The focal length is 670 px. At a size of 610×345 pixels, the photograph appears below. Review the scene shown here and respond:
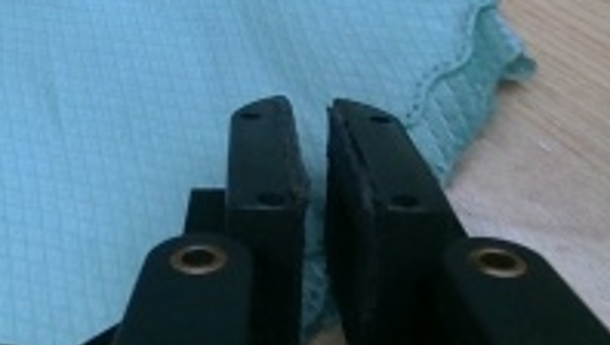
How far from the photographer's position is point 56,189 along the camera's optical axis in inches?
4.54

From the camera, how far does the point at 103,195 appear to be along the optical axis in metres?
0.104

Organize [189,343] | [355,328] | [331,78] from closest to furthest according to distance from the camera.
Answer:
[189,343], [355,328], [331,78]

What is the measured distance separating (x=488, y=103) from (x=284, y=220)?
6.1cm

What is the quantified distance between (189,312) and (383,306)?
0.025 metres

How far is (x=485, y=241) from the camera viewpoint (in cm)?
7.5

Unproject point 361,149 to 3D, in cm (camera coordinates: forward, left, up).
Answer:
(8.5, -0.7, 0.3)

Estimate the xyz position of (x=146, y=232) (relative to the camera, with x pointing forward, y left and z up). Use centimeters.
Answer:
(10.0, 2.4, -0.9)

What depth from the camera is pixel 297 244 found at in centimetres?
7.6

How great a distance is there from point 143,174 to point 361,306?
4.3 centimetres

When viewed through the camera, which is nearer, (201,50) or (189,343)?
(189,343)

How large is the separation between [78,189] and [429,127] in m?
0.060

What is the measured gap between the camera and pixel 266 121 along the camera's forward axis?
9.1cm

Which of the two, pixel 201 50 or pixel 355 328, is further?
pixel 201 50

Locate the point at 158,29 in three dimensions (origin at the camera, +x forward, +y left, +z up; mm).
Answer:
(120, 27, 26)

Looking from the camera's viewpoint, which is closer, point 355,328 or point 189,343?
point 189,343

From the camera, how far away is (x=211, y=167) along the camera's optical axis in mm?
104

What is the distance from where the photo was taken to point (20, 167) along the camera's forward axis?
0.385 feet

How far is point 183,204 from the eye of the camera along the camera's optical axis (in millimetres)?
102

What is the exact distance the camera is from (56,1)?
124 mm

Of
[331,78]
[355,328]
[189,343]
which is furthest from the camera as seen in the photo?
[331,78]

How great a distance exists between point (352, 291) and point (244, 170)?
0.79 inches
